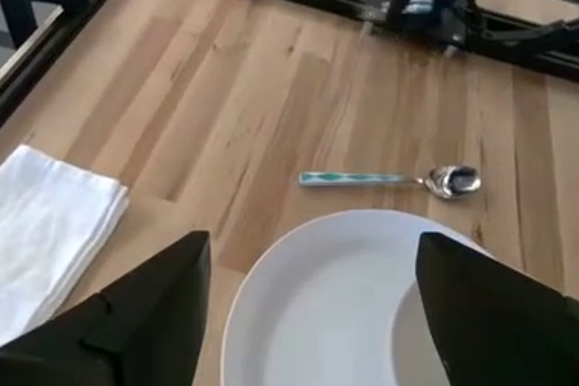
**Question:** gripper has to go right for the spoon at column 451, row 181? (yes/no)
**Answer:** yes

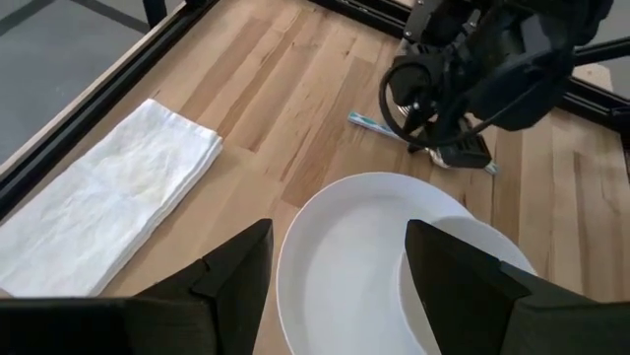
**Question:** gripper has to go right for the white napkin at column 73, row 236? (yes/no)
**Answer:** no

